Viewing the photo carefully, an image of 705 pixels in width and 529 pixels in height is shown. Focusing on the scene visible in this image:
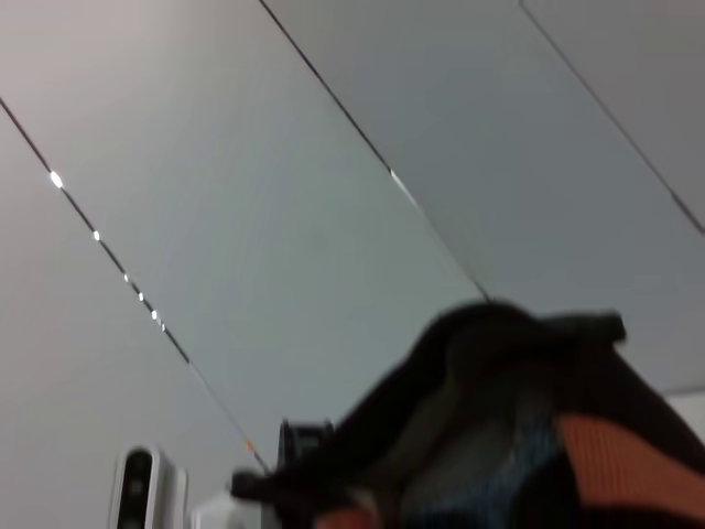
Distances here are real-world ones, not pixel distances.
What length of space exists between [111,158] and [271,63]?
0.945ft

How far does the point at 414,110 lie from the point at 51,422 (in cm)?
62.4

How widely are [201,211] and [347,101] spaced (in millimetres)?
285

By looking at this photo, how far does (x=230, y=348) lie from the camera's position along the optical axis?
0.924 m

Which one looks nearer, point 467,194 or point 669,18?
point 669,18

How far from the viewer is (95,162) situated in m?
0.945

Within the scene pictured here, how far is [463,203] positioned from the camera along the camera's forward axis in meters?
0.947

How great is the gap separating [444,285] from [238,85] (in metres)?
0.443

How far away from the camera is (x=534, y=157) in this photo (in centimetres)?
78.9

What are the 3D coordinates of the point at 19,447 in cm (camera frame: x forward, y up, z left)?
(83.0, -22.4, 42.0)

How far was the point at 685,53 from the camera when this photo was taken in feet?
1.902

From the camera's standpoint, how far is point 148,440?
86.7 centimetres

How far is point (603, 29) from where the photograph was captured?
63.2 cm

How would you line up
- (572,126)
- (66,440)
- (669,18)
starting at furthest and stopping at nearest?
(66,440) → (572,126) → (669,18)

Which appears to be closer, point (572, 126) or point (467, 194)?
point (572, 126)

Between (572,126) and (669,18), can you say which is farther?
(572,126)

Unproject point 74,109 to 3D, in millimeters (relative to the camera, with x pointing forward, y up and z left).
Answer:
(959, 223, 407)

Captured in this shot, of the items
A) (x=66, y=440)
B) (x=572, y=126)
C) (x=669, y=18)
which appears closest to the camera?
(x=669, y=18)

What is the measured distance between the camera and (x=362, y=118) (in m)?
1.033

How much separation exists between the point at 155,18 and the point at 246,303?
0.464m

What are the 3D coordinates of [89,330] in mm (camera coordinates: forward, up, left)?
(885, -84, 356)

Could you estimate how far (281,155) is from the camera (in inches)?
40.06

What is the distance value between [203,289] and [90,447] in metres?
0.246
